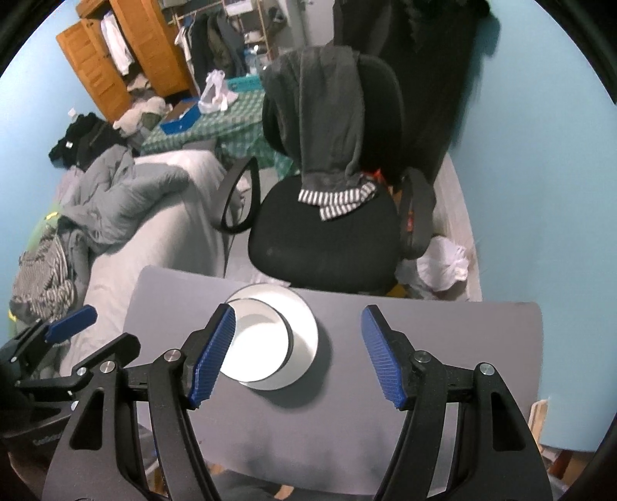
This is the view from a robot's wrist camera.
what is distance of the bowl at <254, 347> to the camera
A rough figure will do.
=> approximately 29 cm
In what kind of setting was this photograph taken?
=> The photograph was taken in a cluttered room containing a bed, a desk and an office chair.
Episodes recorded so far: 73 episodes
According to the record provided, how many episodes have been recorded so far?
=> 73 episodes
Give me the direct distance from point <113, 200> to the bowl at <254, 347>. A rough figure will do.
=> approximately 96 cm
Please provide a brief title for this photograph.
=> Robot Grippers Above a Grey Table
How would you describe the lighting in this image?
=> The room is evenly and adequately lit, with soft shadows on the tabletop.
How far would I have to move to get from point <439, 263> to point <300, 224> in a straight line? A rough figure will do.
=> approximately 50 cm
Give the 3D distance separating point <475, 376> and point <292, 194>. A rough figure will do.
=> approximately 78 cm
